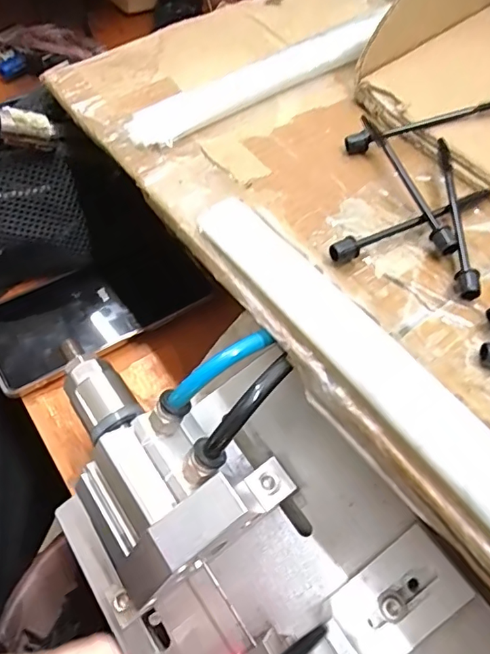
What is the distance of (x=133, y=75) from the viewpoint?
12.88 inches

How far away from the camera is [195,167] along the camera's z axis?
27.7 cm

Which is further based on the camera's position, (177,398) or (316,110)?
(316,110)

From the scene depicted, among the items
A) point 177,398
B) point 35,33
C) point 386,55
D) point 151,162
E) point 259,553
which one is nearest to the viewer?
point 177,398

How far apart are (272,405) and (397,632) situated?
12.0 centimetres

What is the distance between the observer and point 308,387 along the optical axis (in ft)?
0.691

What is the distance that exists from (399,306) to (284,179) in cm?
9.8

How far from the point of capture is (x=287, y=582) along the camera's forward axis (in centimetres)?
24.6

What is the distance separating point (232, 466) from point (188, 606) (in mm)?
71

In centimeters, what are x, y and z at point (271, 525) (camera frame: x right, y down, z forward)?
(1.4, 10.3, 25.7)

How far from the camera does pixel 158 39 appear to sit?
13.90 inches

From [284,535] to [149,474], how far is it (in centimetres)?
8.0

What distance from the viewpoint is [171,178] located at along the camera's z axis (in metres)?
0.269

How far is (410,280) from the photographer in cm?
23.5

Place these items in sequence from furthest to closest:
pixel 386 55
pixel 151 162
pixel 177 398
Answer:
pixel 386 55, pixel 151 162, pixel 177 398

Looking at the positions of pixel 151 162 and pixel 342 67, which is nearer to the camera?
pixel 151 162

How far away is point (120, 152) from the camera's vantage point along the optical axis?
0.944 ft

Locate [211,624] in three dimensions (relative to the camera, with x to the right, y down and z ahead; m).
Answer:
(-0.016, 0.148, 0.246)

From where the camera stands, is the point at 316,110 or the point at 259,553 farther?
the point at 316,110

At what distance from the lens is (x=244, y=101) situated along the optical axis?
0.998 ft

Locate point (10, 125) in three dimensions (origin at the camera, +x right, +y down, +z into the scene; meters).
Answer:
(-0.143, -0.123, 0.303)

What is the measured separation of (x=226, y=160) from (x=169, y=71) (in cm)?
9.9

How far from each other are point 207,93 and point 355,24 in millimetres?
124
